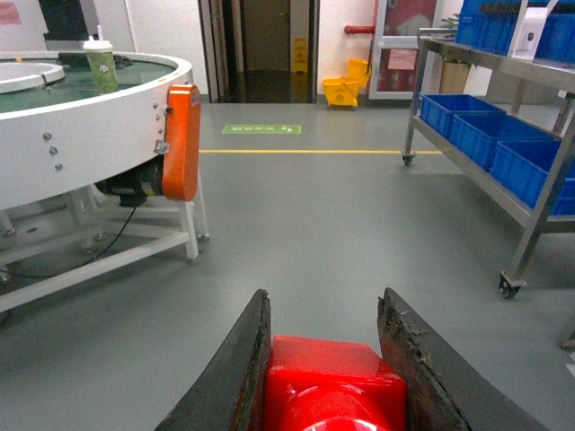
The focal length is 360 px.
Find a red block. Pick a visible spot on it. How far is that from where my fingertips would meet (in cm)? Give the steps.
Where the fingertips would meet: pixel (324, 305), depth: about 10.1 cm
Red block: pixel (333, 390), depth: about 7.4 cm
Ahead = object depth - fingertip depth = 7.4 - 10.1 = -2.7 cm
Right of the fingertips: about -0.1 cm
Down from the fingertips: about 1.1 cm
Total distance = sqrt(ahead^2 + right^2 + down^2) = sqrt((-2.7)^2 + (-0.1)^2 + 1.1^2) = 2.9 cm
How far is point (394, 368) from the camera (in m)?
0.087
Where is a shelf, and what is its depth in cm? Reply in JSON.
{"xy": [490, 188], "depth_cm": 164.7}
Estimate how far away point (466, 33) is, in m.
2.146
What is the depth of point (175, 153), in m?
1.339
